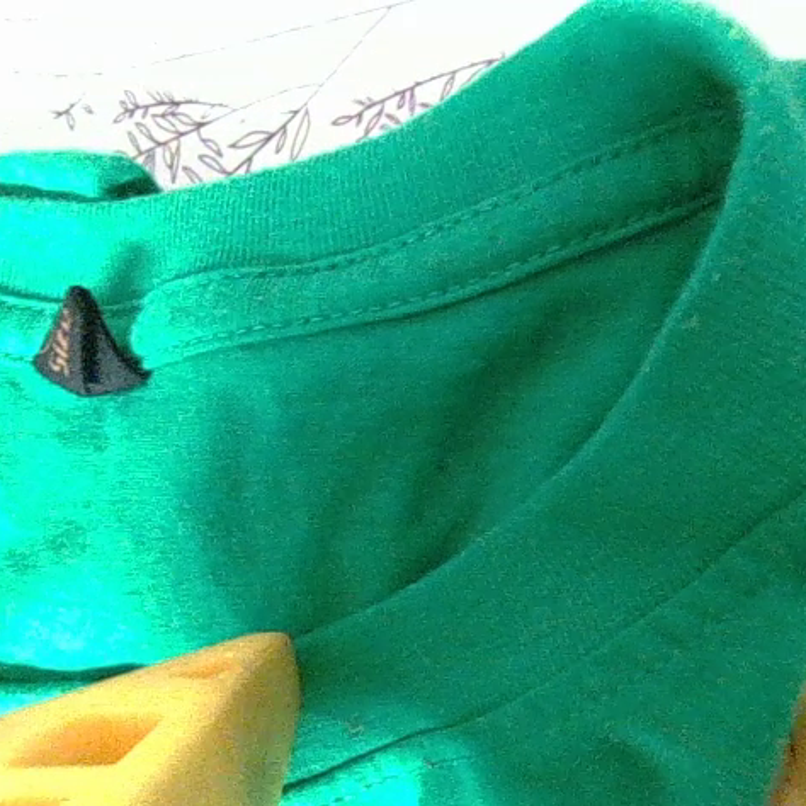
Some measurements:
tool tip to the green cloth near (544, 407) along axis (cm): 1.4
the green cloth near (544, 407) L-R distance from jaws (cm): right: 0.5
up-down alignment to the green cloth near (544, 407), tool frame (cm): up: 3.3
